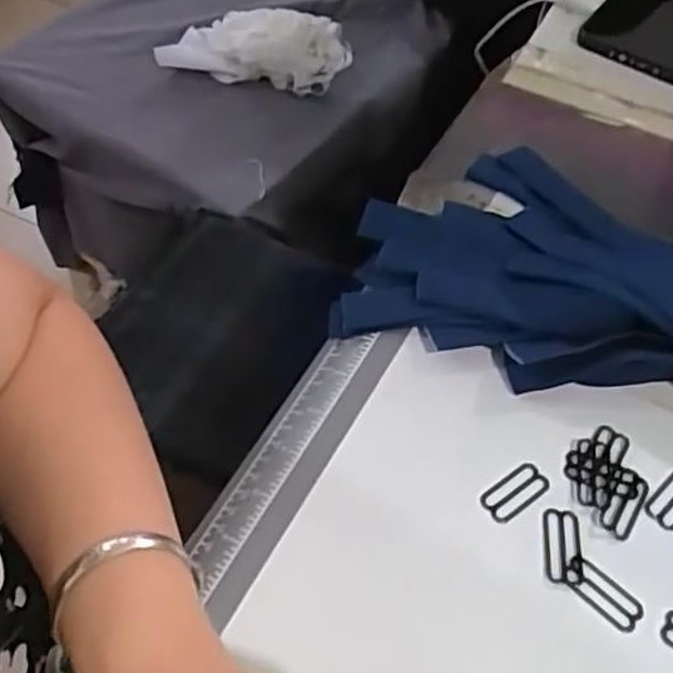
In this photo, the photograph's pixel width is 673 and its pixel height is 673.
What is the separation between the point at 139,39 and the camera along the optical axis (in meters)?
0.943

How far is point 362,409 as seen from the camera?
0.377 metres

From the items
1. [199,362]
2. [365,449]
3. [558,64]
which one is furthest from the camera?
[199,362]

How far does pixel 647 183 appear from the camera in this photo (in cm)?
55.9

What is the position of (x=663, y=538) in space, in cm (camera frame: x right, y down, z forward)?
(14.4, 8.8, 35.9)

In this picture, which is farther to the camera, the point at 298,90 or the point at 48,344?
the point at 298,90

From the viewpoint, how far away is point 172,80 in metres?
0.929

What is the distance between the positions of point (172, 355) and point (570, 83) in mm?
427

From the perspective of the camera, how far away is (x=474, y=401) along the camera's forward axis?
388 millimetres

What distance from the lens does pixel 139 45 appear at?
93.7 centimetres

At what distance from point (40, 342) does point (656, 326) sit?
0.299 meters

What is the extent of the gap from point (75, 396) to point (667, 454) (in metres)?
0.279

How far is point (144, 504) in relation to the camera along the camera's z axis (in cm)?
30.5

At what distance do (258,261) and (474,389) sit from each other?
1.418ft

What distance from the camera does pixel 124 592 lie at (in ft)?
0.846

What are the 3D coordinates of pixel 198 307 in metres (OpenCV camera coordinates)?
(-0.146, -0.031, 0.759)

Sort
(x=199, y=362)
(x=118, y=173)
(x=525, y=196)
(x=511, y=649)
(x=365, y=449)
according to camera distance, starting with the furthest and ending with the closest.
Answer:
1. (x=118, y=173)
2. (x=199, y=362)
3. (x=525, y=196)
4. (x=365, y=449)
5. (x=511, y=649)

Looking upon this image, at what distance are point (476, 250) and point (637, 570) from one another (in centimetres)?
17.4

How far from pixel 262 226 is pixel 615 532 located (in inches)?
22.48

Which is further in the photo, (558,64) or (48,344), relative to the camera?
(558,64)

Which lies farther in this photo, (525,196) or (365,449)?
(525,196)

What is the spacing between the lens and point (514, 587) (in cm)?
34.1

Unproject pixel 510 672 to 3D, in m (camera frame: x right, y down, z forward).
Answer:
(0.069, 0.135, 0.325)
